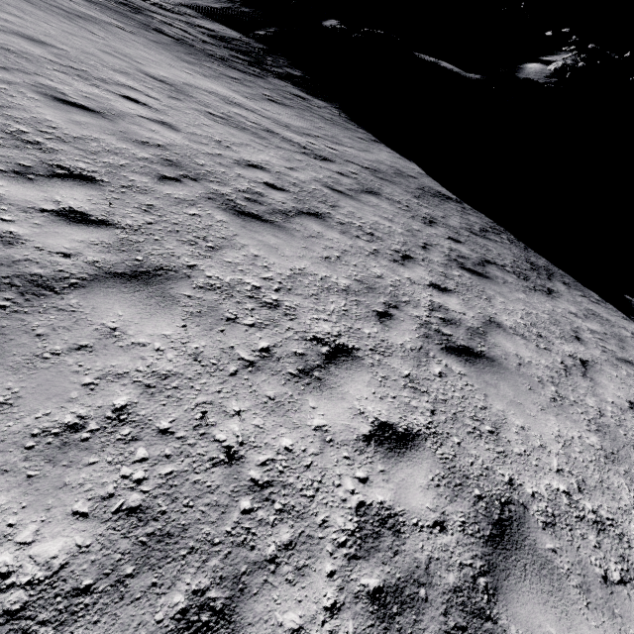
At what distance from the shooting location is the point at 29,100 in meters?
5.30

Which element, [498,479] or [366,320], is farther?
[366,320]

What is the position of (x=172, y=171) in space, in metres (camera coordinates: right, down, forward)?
(-2.49, -2.50, 5.47)

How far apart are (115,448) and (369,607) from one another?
6.06 feet

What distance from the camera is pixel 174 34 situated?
52.4ft

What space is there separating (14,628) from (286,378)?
6.82 ft

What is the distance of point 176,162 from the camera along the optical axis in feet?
19.1

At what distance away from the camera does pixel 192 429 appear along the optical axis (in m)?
2.29

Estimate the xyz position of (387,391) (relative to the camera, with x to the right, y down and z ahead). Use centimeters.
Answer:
(77, 81, 345)

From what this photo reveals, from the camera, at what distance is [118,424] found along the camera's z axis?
6.96ft

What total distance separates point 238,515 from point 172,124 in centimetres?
833

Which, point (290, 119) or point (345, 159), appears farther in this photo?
point (290, 119)

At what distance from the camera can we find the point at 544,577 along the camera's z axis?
8.33 ft

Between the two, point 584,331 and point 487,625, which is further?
point 584,331

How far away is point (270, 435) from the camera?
8.23 ft

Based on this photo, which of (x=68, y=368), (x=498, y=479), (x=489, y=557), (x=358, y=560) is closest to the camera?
(x=358, y=560)

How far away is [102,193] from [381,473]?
15.3 feet

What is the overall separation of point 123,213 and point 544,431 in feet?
19.8

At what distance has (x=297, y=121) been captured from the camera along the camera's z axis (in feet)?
44.0

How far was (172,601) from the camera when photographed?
161cm

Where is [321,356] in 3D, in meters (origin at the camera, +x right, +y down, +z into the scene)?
(0.05, 0.43, 3.46)

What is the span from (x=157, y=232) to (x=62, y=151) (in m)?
2.16

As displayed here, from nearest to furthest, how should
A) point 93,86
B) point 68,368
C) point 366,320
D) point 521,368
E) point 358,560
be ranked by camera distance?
point 358,560 → point 68,368 → point 366,320 → point 521,368 → point 93,86
